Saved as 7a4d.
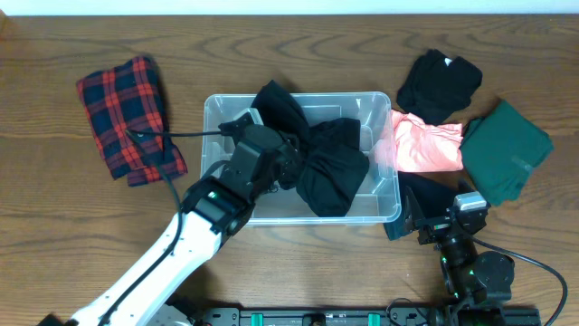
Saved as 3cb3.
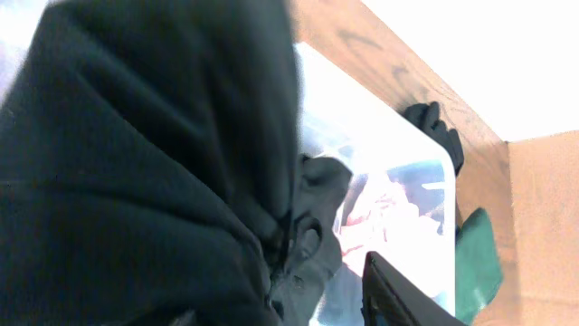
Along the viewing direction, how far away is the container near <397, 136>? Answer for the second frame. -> roughly 0.26 metres
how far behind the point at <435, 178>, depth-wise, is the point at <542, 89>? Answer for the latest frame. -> roughly 0.34 metres
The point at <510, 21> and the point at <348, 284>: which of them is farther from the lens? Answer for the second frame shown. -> the point at <510, 21>
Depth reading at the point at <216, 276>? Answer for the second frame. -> roughly 0.08 metres
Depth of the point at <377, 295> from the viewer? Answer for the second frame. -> roughly 0.08 metres
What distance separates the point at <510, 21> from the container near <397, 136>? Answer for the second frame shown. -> roughly 0.41 metres
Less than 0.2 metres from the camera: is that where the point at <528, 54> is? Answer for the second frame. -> no
